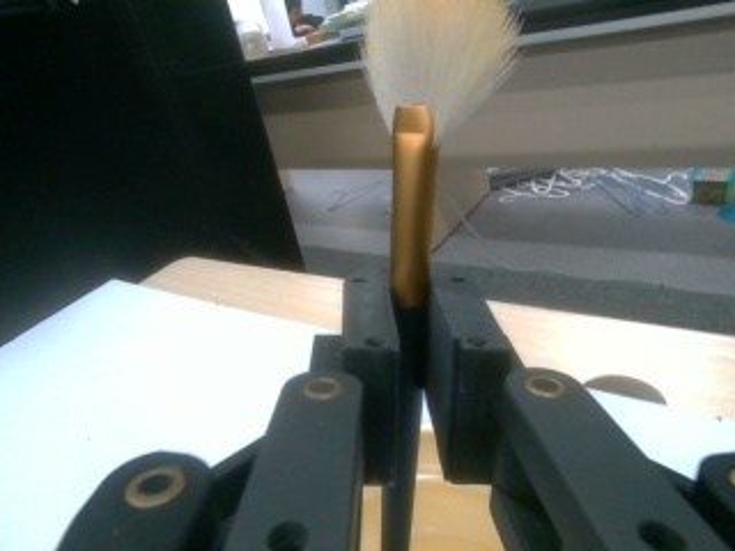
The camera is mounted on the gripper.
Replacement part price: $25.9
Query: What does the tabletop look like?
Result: Light wood
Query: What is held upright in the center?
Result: A fan brush
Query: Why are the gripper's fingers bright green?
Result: They aren't green; the gripper's fingers are black or dark grey.
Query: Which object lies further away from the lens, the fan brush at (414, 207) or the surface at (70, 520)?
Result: the surface at (70, 520)
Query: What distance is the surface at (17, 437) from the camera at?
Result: 14.3 inches
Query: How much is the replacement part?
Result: The replacement part costs $25.9.
